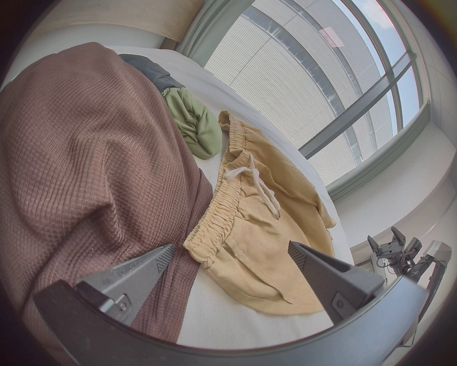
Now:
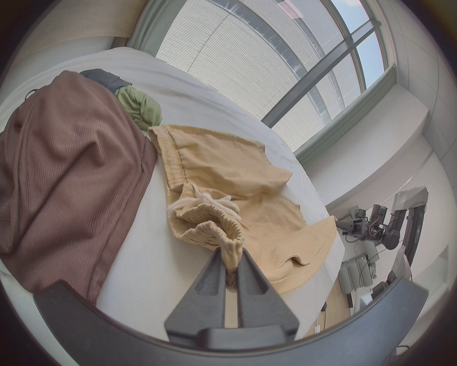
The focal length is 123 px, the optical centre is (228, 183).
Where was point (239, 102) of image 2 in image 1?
[278, 129]
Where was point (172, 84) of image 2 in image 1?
[224, 100]
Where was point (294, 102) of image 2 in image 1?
[333, 137]
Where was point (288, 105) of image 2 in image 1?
[327, 139]
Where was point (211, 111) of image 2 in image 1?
hidden
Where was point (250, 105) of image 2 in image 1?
[289, 134]
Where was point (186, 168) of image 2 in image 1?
moved
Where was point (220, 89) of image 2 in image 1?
[262, 113]
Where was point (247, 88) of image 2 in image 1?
[288, 116]
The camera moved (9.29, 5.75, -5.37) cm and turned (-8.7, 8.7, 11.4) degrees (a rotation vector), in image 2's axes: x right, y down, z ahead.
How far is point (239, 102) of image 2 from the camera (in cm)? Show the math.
Same point in image 1: (278, 129)
Lens distortion: too large to triangulate
Estimated depth ≈ 117.3 cm
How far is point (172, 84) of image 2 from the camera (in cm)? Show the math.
Same point in image 1: (224, 100)
Lens distortion: too large to triangulate
Estimated depth ≈ 40.4 cm
